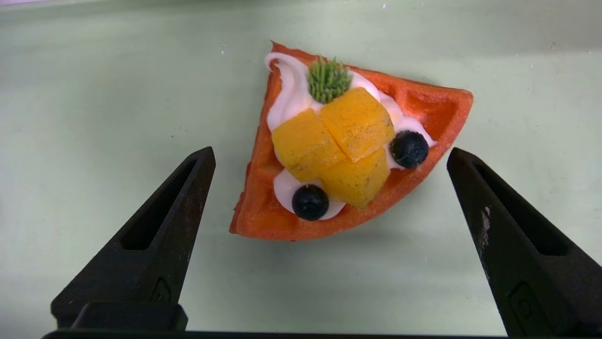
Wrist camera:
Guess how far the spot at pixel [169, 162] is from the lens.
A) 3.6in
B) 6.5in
B) 6.5in
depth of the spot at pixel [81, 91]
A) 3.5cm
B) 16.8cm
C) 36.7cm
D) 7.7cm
B) 16.8cm
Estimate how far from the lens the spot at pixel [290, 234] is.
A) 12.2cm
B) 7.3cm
A) 12.2cm
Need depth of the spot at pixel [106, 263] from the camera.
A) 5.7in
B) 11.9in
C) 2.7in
C) 2.7in
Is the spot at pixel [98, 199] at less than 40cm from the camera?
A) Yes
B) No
A) Yes
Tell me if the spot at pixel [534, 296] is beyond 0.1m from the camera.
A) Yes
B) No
B) No
